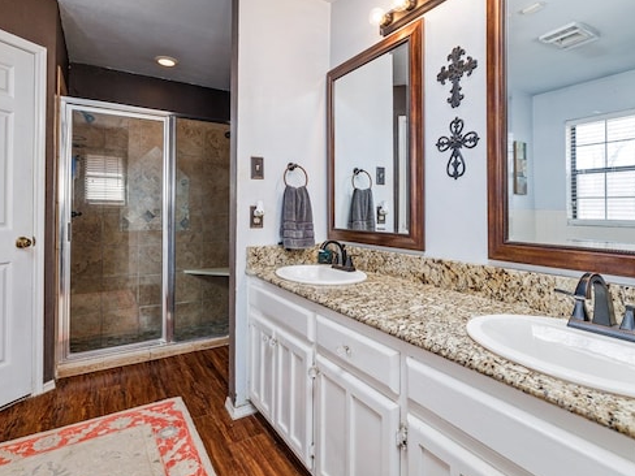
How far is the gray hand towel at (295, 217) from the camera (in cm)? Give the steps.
Edge pixels: (298, 186), (298, 249)
Physical size ≈ 35.7 cm
Apparent size = 249 − 186 = 63 px
Focal length ≈ 360 px
Distance = focal length × physical size / apparent size = 360 × 35.7 / 63 = 204.0 cm
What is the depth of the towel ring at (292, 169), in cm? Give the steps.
Edge pixels: (283, 174), (308, 174)
Physical size ≈ 14.2 cm
Apparent size = 308 − 283 = 25 px
Distance = focal length × physical size / apparent size = 360 × 14.2 / 25 = 204.5 cm
